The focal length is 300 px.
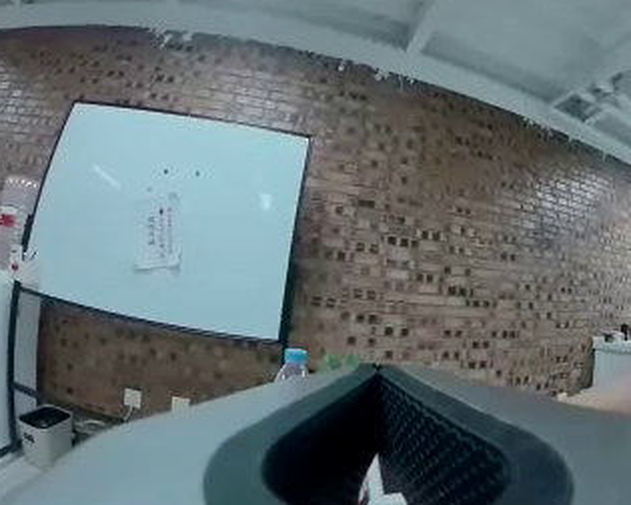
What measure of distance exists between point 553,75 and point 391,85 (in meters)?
1.525

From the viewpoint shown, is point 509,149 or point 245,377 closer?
point 245,377

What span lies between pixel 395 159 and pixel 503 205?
83.8 centimetres

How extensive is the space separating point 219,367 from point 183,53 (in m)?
1.878

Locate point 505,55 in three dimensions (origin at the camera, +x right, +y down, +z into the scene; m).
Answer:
(1.459, -1.571, 1.784)

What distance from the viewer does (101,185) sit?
4.041 feet

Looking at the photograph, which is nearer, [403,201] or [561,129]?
[403,201]

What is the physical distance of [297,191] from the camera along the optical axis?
4.329 ft

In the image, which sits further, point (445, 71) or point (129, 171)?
point (445, 71)

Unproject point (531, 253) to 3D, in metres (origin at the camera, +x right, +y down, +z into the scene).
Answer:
(1.487, 0.034, 1.762)

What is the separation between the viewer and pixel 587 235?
184.0cm

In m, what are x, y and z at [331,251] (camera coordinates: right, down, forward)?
(0.084, -0.004, 1.626)

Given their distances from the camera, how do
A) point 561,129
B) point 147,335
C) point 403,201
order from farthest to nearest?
point 561,129 > point 403,201 > point 147,335

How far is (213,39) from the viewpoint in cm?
171.6

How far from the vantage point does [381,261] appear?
1.648 m

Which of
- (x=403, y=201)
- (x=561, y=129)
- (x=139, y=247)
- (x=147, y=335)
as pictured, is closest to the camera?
(x=139, y=247)

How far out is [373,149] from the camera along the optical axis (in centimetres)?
172.5

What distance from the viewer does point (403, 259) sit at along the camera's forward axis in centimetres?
166.5

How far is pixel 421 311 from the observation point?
5.376 ft

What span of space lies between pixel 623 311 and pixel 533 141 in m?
1.752

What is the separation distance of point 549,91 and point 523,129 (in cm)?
67.3

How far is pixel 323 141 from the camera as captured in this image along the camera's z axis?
169.6 cm

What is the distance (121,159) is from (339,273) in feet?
3.908
